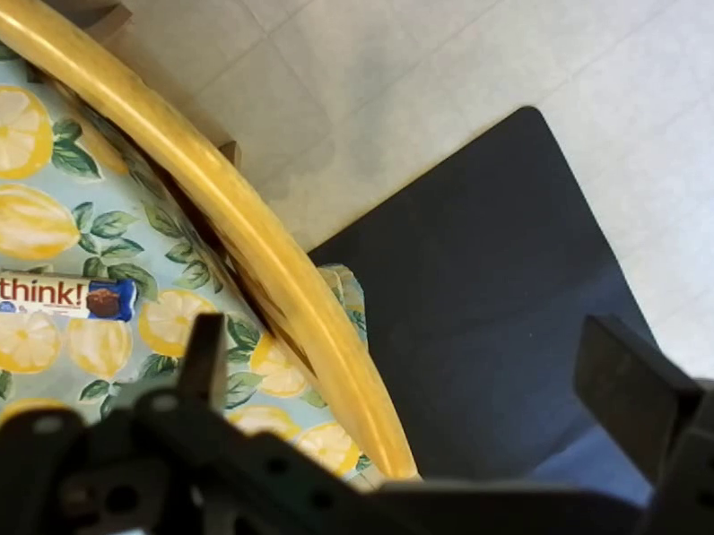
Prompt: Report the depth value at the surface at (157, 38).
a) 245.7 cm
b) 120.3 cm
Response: b

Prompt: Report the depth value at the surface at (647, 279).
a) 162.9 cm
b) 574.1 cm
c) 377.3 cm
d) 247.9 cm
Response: a

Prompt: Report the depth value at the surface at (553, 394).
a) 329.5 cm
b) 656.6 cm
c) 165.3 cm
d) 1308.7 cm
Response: c

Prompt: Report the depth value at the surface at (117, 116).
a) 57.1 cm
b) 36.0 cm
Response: b

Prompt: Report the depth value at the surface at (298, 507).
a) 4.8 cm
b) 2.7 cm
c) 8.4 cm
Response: c

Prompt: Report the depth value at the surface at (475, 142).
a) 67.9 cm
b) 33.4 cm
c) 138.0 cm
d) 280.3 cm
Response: c

